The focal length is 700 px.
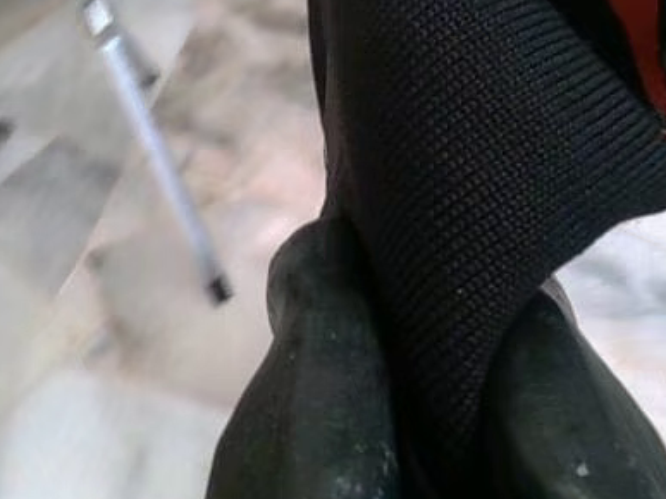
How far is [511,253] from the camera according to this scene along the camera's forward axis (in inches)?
2.34

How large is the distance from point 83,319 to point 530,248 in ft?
3.019

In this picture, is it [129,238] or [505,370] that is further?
[129,238]

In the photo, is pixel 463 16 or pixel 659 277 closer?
pixel 463 16

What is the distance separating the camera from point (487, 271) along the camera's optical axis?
0.196 feet

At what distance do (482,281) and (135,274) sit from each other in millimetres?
923

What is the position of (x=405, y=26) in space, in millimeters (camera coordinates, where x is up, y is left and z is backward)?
(20, -7, -63)

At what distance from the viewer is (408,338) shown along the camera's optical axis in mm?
63

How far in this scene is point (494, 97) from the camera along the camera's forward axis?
0.059 m

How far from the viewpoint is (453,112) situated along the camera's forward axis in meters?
0.060

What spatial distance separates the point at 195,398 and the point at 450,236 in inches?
32.05

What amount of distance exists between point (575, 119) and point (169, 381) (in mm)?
839

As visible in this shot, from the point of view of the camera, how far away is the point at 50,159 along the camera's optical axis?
1069 mm

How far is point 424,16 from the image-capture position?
62 millimetres

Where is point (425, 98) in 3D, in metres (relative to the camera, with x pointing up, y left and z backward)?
(0.013, -0.008, -0.061)

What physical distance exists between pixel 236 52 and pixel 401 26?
1162 mm

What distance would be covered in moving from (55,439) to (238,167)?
0.435 m

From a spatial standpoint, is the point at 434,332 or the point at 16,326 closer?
the point at 434,332

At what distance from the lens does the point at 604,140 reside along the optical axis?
61 mm

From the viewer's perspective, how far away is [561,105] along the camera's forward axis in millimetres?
59

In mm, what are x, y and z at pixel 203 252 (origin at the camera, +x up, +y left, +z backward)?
(-4, 161, -882)
